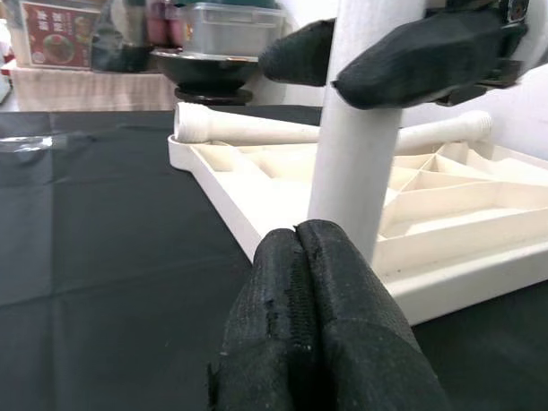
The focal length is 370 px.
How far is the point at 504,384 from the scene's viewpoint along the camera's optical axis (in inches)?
7.68

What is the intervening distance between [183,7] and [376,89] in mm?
1010

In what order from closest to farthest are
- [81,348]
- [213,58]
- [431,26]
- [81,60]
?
[431,26]
[81,348]
[213,58]
[81,60]

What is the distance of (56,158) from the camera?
0.42 m

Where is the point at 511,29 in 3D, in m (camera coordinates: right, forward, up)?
(0.093, 0.143, 0.069)

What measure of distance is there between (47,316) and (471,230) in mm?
267

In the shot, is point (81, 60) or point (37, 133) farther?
point (81, 60)

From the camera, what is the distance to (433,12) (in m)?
0.14

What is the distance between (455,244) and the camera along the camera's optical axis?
0.778 ft

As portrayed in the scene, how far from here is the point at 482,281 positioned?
23.2 centimetres

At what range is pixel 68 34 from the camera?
3.453 ft

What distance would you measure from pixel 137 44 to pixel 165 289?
3.698ft

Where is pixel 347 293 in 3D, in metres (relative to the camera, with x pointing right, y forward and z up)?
(0.013, 0.065, -0.016)

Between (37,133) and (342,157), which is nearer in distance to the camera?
(342,157)

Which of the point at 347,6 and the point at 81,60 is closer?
the point at 347,6

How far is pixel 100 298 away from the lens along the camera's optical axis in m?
0.23

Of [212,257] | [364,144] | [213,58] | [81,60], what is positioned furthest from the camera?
[81,60]

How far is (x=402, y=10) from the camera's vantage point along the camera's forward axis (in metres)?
0.13

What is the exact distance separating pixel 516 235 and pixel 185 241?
0.812 ft

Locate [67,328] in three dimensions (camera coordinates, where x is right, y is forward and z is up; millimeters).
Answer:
(-115, 206, -69)

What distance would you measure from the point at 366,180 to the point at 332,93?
39 mm

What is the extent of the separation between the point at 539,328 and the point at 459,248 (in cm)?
7.1

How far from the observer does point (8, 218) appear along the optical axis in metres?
0.30
